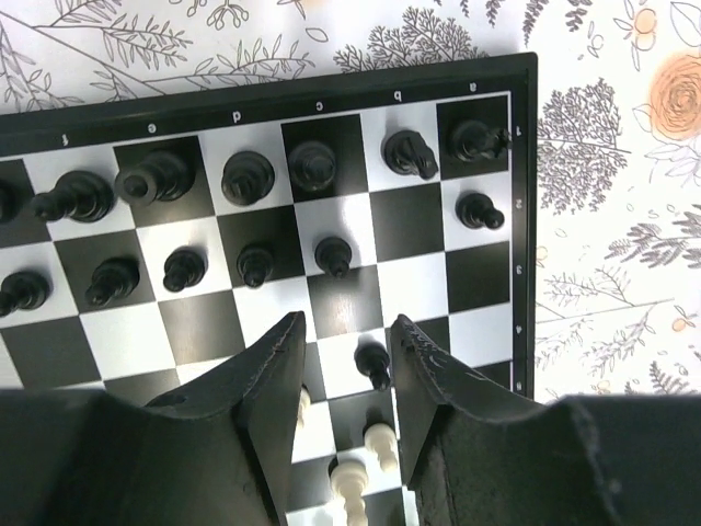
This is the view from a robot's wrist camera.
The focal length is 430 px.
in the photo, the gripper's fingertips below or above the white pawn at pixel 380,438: above
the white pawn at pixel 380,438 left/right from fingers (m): right by 0.016
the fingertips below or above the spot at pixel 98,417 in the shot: above
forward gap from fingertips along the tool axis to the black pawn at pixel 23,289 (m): 0.015
